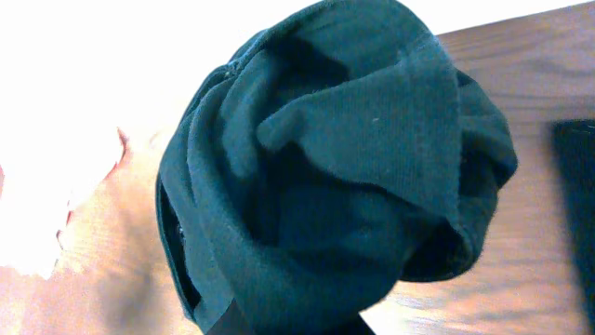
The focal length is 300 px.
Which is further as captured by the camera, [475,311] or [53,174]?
[53,174]

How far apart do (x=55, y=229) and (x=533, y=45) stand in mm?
852

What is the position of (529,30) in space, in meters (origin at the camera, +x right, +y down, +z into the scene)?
(0.272, -0.158, 0.347)

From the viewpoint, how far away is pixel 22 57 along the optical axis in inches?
20.37

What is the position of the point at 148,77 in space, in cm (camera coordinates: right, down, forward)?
(-26.5, -16.0, 54.2)

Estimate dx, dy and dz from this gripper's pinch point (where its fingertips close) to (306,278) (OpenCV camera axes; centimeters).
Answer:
(0.3, -0.7, -2.0)

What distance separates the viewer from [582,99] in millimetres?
304

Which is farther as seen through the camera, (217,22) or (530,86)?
(217,22)

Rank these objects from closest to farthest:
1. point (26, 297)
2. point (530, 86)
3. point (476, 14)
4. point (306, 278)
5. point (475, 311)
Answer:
1. point (306, 278)
2. point (475, 311)
3. point (530, 86)
4. point (476, 14)
5. point (26, 297)

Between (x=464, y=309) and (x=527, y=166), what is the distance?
158mm

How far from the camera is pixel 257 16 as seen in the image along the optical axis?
38.6cm

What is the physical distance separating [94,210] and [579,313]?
2.382 feet

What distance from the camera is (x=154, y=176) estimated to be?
1.797ft

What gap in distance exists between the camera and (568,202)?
282mm

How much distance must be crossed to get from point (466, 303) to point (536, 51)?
0.287 meters

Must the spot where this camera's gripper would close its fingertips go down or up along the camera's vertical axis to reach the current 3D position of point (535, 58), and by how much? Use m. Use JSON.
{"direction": "up", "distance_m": 0.155}

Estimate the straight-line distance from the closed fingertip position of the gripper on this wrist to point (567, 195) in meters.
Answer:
0.322

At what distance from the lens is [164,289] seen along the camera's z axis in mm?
457

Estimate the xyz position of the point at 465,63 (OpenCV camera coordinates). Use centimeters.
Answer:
(20.9, -12.5, 36.6)

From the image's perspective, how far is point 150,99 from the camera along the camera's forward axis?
2.021 ft

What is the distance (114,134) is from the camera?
63.0 cm

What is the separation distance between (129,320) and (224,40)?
17.81 inches

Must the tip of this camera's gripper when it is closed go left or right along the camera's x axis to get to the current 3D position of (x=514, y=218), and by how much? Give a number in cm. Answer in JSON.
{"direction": "right", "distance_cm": 21.9}

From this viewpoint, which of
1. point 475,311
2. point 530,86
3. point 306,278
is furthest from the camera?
point 530,86

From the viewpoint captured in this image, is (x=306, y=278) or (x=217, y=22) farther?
(x=217, y=22)

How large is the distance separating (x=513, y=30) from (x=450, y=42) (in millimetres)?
67

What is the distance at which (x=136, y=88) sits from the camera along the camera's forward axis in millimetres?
585
